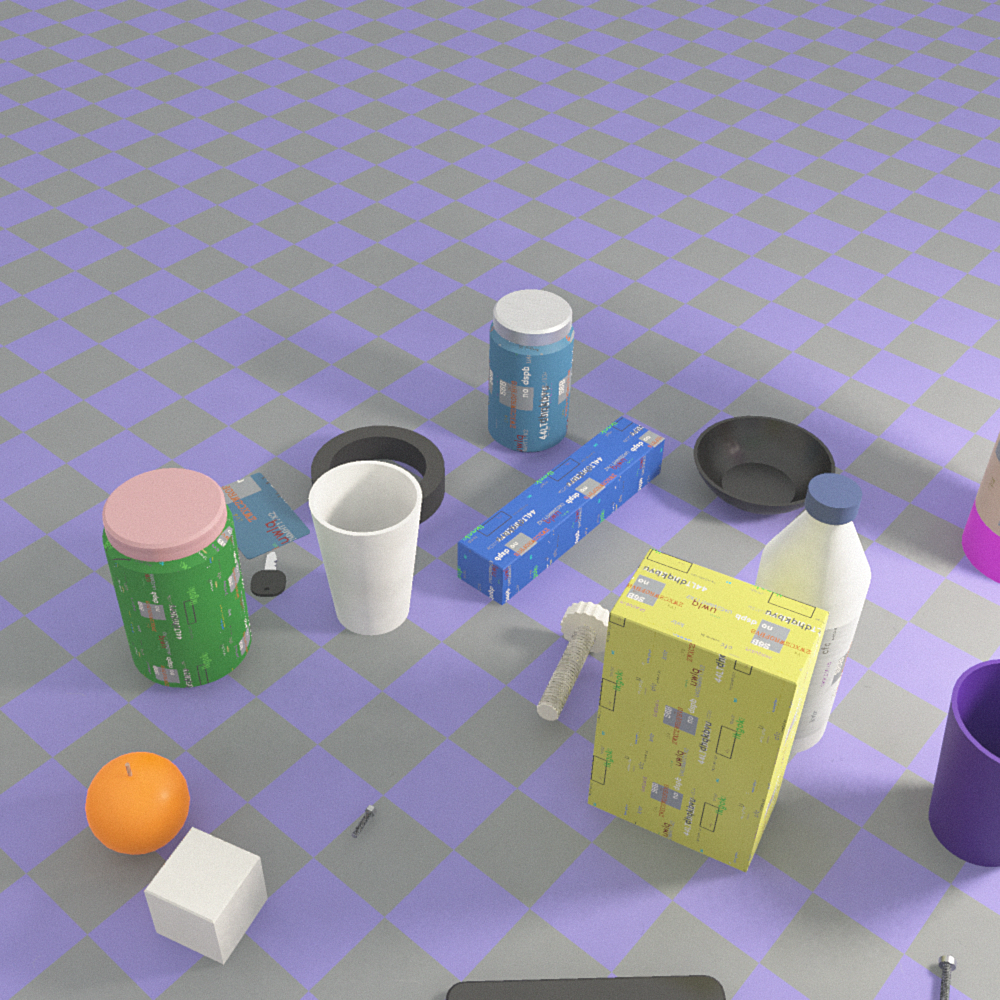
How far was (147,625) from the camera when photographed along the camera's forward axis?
2.677ft

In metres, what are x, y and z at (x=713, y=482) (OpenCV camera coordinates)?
(0.164, -0.013, 0.982)

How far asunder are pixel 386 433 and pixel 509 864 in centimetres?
39.3

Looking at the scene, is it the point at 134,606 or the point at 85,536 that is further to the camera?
the point at 85,536

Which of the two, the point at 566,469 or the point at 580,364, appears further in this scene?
the point at 580,364

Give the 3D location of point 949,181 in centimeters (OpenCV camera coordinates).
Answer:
(50.2, -35.6, 142.6)

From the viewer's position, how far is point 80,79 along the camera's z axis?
5.175ft

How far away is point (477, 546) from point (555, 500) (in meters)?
0.08

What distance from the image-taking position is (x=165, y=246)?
1287 mm

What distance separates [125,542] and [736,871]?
419mm

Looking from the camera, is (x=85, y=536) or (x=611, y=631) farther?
(x=85, y=536)

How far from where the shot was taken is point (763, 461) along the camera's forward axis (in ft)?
3.43

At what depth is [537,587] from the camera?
3.081ft

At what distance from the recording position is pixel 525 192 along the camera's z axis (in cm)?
138.6

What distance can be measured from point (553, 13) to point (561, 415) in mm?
952

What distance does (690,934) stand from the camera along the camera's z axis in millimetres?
734

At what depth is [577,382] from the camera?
3.705 feet
